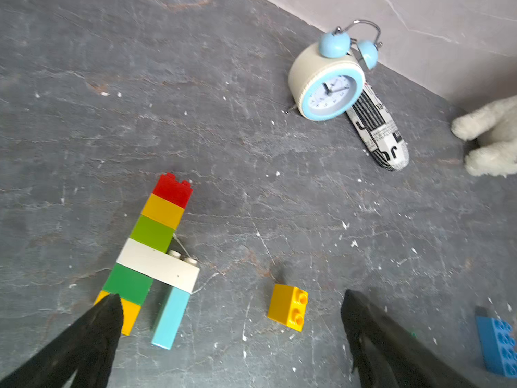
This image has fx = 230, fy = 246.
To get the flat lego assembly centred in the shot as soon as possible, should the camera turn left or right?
Left
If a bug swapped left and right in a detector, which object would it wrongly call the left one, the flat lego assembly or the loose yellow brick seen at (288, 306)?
The loose yellow brick
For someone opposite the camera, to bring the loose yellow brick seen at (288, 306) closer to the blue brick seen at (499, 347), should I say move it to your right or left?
Left
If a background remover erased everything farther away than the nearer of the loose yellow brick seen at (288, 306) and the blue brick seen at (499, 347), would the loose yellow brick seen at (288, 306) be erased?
No
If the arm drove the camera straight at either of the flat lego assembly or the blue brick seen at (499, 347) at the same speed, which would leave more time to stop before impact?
The blue brick
